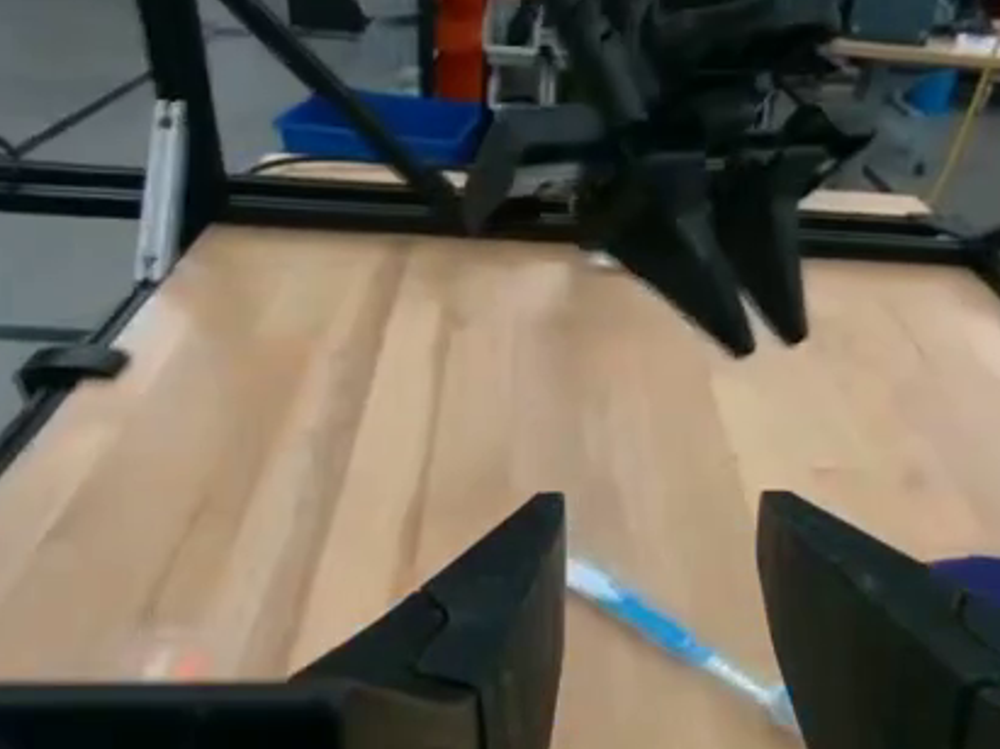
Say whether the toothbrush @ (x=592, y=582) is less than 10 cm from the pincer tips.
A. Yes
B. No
B
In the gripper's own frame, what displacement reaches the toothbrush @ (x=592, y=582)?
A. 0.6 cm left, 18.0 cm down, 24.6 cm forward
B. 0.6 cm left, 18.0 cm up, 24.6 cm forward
A
